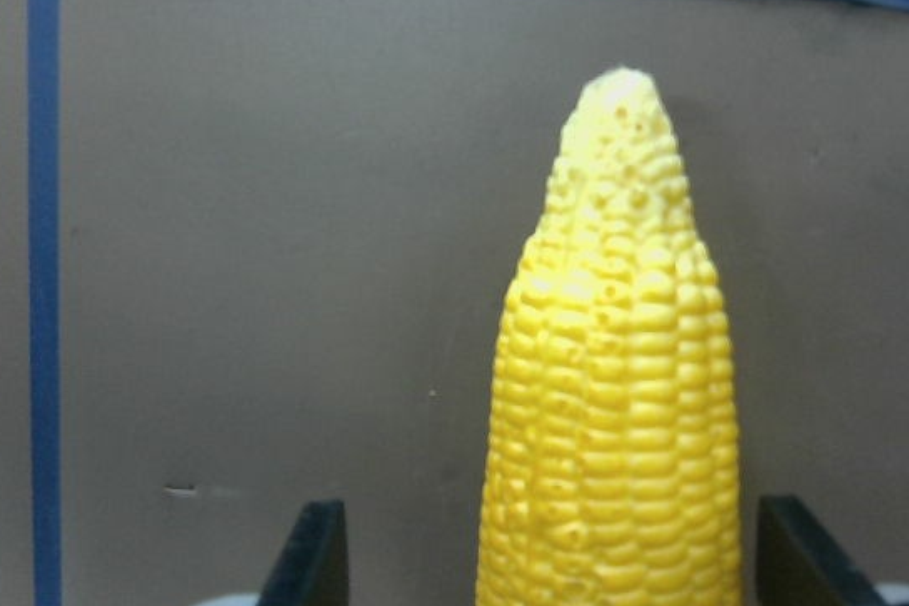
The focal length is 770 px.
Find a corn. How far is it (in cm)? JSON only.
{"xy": [609, 538], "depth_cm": 12.2}
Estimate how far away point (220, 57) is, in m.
0.176
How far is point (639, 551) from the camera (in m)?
0.122
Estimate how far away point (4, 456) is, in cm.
21.8
